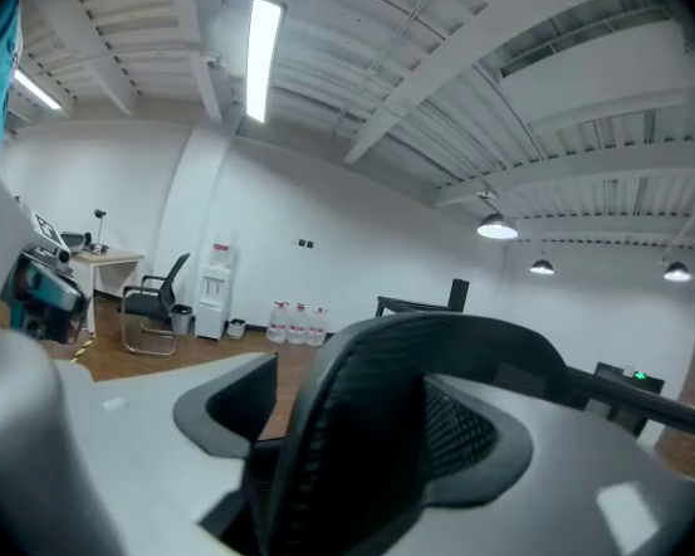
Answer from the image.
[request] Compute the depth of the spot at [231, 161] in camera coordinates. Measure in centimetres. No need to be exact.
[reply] The spot at [231, 161] sits about 222 cm away.
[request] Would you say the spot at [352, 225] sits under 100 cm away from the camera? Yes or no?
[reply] No
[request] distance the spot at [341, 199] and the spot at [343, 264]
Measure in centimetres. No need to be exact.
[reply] Estimated: 102 cm.
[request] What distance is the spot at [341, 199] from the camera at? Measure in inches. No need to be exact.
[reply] Looks like 110 in.
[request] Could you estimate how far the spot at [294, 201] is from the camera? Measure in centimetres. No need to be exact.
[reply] It's roughly 259 cm from the lens.
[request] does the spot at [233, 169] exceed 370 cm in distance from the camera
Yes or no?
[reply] No
